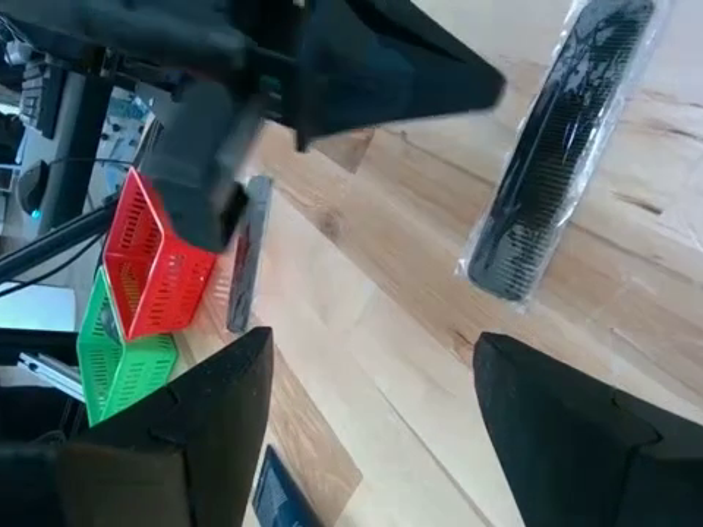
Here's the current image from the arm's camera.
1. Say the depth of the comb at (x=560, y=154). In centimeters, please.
Somewhere near 20.1 cm.
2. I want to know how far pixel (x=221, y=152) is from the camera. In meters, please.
It's 0.131 m away.
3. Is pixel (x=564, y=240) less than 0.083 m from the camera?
No
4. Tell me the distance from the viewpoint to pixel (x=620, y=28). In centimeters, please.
Depth: 19.0 cm.
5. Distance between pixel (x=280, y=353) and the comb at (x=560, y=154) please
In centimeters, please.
I'd say 21.6 cm.
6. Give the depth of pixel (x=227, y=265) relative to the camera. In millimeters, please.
Pixel (x=227, y=265) sits about 407 mm away.
